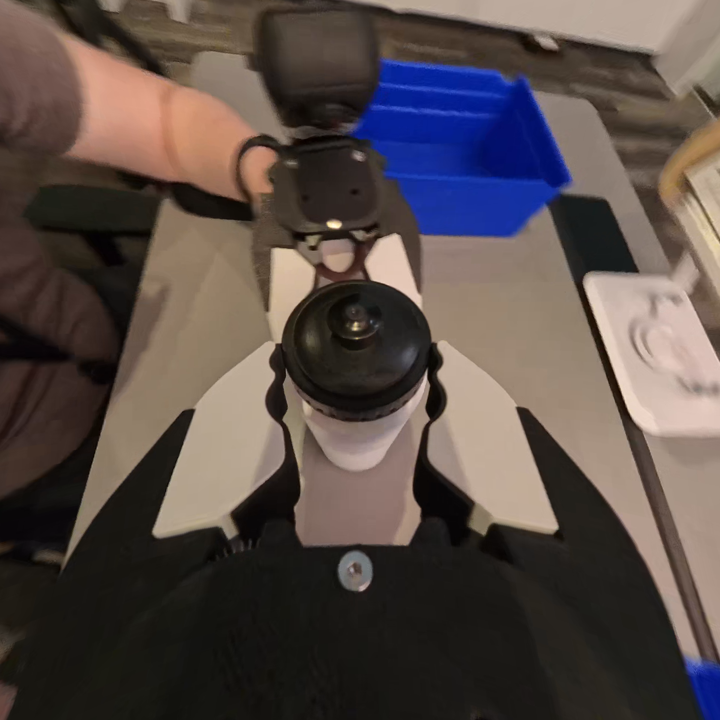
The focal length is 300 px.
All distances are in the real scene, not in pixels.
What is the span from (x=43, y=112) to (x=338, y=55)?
13.20 inches

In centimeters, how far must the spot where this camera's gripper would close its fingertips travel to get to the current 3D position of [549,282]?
41.2

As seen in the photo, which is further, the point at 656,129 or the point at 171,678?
the point at 656,129

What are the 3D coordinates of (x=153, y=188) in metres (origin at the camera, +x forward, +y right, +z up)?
(1.214, -0.828, 0.688)

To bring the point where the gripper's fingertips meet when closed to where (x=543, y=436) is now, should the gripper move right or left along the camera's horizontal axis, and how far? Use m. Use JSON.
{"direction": "right", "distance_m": 0.051}

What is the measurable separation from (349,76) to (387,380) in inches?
4.38

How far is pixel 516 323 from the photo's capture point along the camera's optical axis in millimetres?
402

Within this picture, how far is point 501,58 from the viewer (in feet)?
6.820

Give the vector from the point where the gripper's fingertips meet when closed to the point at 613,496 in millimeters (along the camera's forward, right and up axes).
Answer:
(189, 282, -157)

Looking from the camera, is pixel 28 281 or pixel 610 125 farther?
pixel 610 125

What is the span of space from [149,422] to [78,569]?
299mm

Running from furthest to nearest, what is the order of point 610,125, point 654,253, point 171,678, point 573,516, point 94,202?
point 610,125
point 94,202
point 654,253
point 573,516
point 171,678

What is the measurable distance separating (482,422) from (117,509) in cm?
8.9

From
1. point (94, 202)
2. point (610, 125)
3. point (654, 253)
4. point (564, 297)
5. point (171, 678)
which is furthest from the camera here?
point (610, 125)

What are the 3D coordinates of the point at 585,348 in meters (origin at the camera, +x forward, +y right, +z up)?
(0.402, 0.300, 0.016)

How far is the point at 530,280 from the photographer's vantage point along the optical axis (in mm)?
431

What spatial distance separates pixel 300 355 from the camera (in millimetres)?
124

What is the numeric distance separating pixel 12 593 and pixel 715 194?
830mm

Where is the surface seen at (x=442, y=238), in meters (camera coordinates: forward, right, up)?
(0.439, 0.120, 0.176)

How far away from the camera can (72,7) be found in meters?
0.962

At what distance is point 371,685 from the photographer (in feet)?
0.128

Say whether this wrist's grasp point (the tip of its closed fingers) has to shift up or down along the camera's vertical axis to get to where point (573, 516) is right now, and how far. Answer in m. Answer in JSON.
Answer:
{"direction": "down", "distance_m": 0.038}

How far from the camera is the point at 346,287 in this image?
0.138 metres

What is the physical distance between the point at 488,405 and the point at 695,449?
471 mm

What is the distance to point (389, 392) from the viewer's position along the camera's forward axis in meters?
0.121

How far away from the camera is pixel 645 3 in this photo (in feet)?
6.761

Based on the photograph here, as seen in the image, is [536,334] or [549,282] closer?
[536,334]
